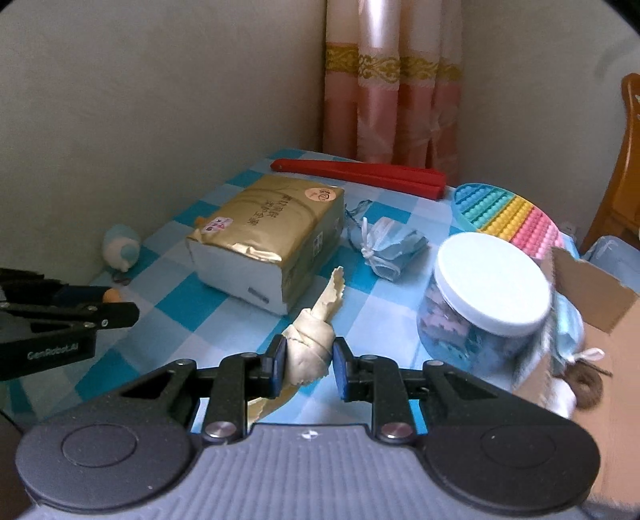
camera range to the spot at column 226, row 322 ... 25 cm
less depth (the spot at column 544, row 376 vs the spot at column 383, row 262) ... the spot at column 544, row 376
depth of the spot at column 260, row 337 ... 24 cm
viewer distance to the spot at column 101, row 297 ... 19 cm
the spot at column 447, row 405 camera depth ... 6 cm
